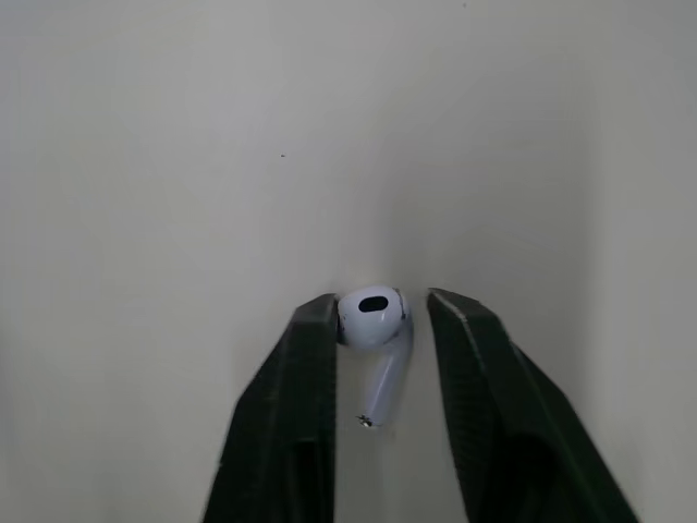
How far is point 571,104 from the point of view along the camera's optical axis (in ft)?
0.347

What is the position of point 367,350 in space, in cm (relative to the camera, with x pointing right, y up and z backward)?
(0.4, -2.3, -11.1)

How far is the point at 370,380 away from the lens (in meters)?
0.112

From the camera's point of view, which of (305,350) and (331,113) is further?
(331,113)

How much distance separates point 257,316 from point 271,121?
5.2 cm

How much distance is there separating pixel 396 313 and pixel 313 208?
35 millimetres

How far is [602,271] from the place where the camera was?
112 millimetres

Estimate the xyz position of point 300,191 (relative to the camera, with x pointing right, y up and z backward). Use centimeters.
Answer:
(-1.3, 1.9, -11.1)

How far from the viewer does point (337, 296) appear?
0.105 meters

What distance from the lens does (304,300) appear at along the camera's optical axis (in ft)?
0.372

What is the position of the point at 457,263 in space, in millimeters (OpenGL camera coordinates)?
(28, 0, -111)

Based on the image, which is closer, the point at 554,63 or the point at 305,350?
the point at 305,350

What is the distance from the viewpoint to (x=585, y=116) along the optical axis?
0.106m

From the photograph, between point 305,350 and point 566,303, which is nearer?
point 305,350

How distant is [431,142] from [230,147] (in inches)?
2.06

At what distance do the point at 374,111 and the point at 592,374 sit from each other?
91 mm

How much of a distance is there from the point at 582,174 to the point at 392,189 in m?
0.049

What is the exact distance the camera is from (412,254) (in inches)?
4.38

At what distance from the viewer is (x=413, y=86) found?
10.6cm

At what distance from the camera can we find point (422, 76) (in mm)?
106

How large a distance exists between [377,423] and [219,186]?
0.074 metres
